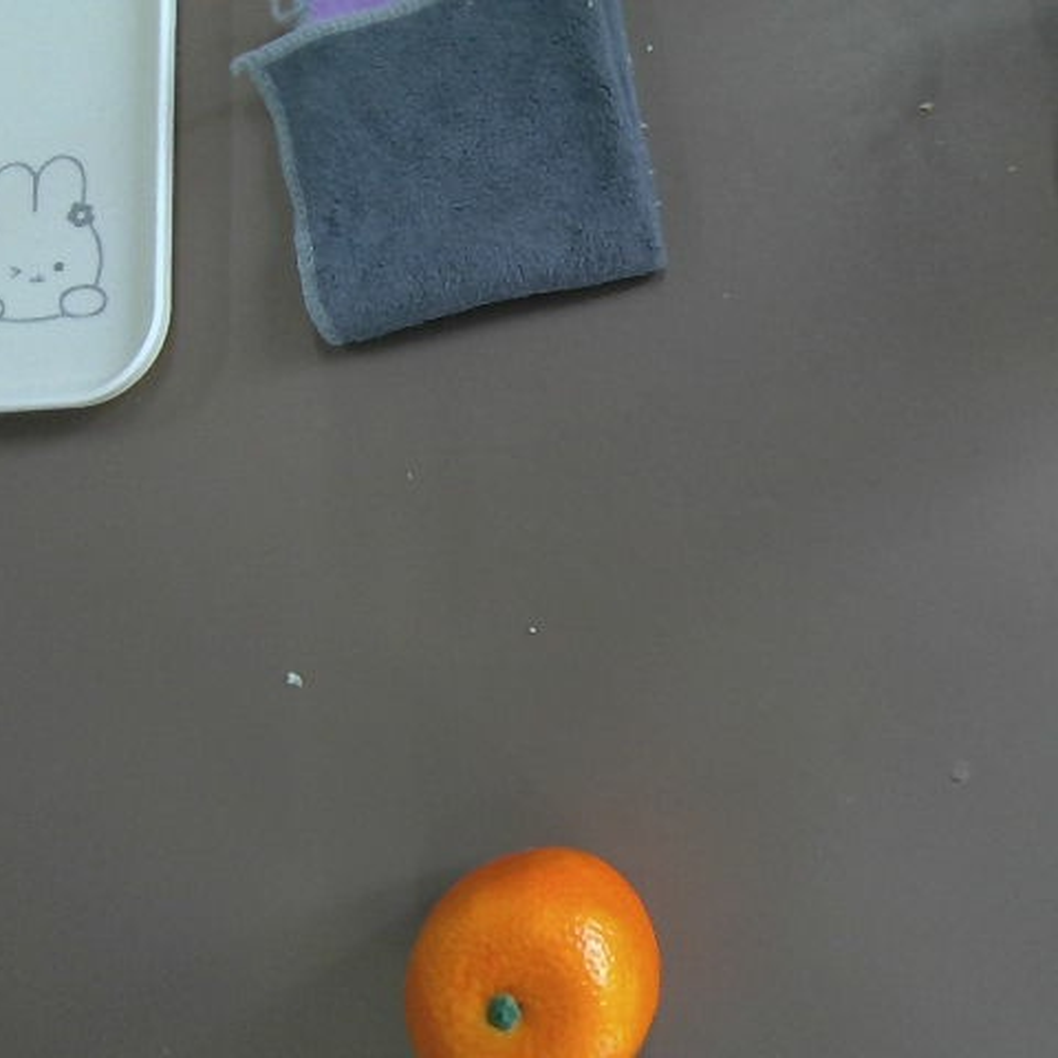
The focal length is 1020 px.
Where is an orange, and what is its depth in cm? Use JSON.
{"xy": [536, 964], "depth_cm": 27.2}
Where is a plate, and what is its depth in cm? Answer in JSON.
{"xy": [58, 87], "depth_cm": 38.2}
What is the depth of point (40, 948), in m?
0.346
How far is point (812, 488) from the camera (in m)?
0.332
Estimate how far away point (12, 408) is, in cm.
35.8
